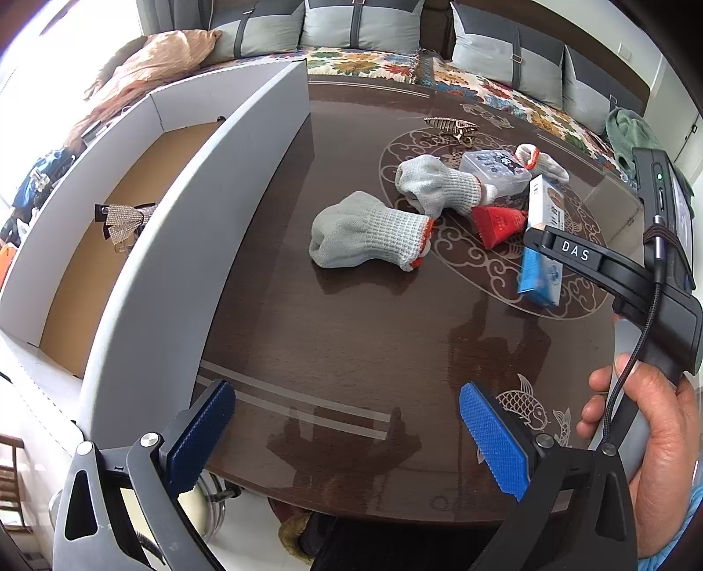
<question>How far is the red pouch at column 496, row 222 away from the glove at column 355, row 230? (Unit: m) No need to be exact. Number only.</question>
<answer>0.15</answer>
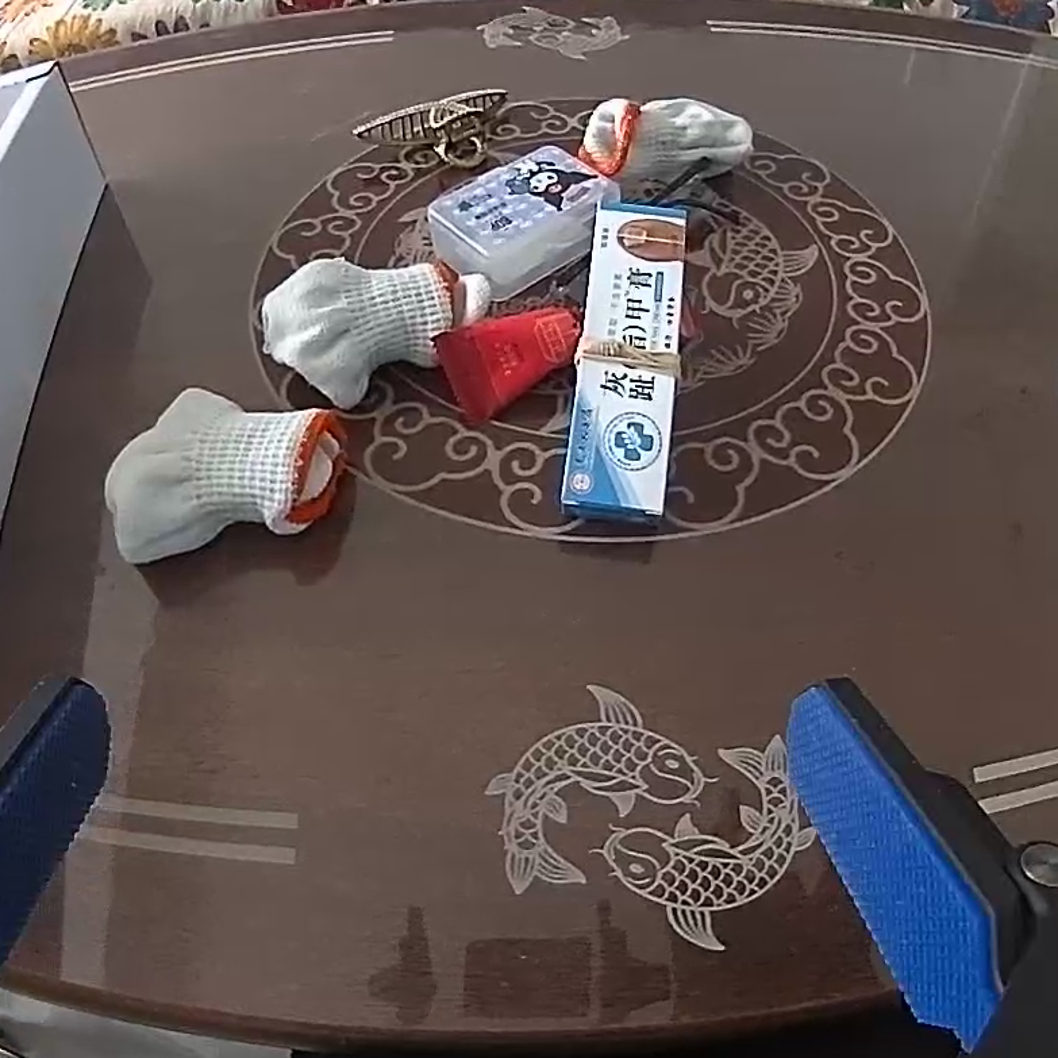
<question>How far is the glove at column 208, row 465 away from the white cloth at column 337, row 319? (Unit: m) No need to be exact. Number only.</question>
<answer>0.09</answer>
